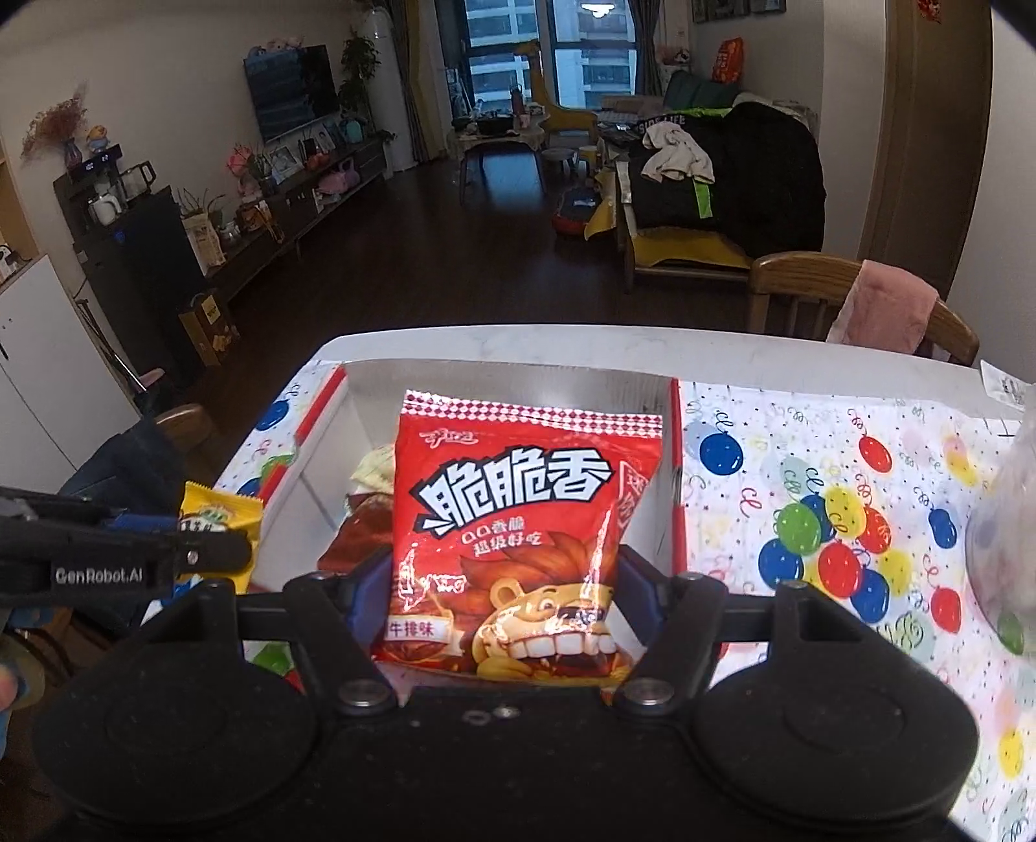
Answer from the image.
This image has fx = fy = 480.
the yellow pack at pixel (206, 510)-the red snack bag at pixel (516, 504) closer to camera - The red snack bag
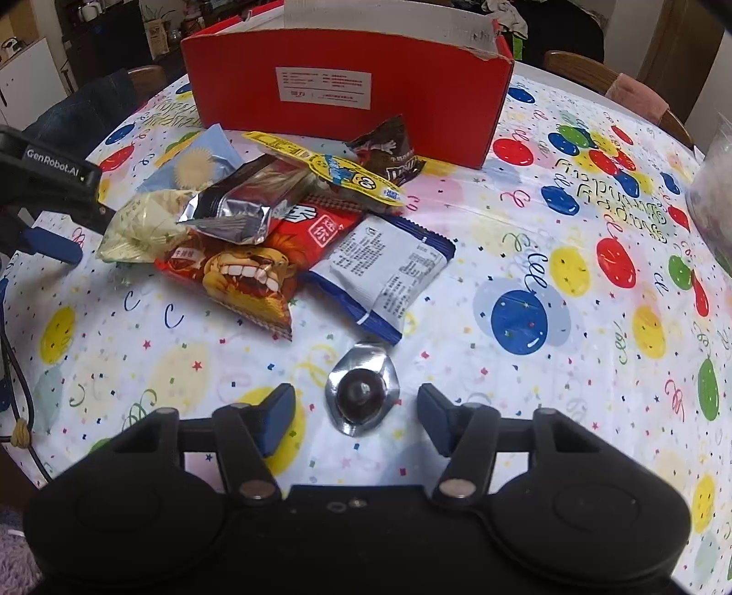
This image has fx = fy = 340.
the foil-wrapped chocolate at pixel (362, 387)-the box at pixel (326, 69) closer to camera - The foil-wrapped chocolate
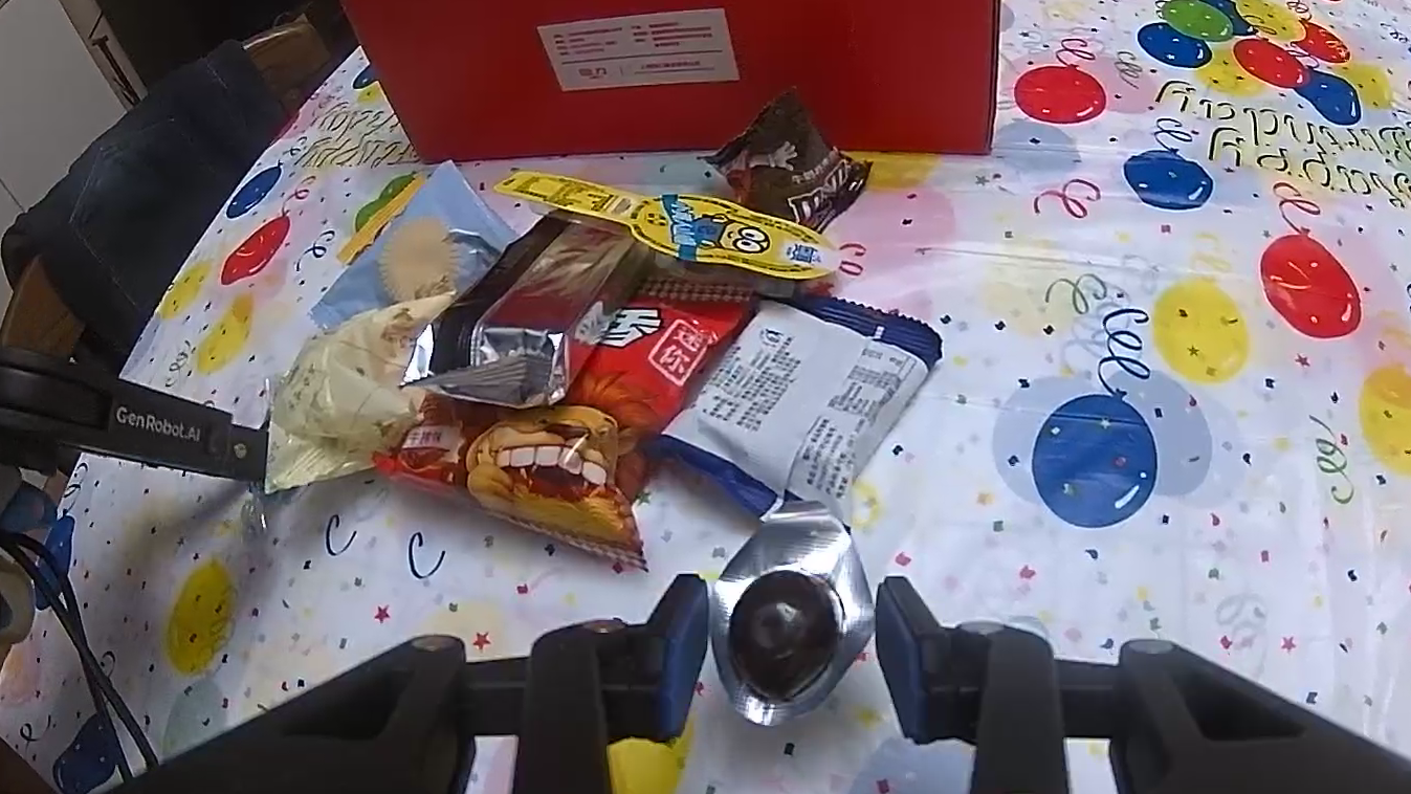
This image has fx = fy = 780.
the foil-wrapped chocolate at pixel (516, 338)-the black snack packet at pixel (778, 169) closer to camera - The foil-wrapped chocolate
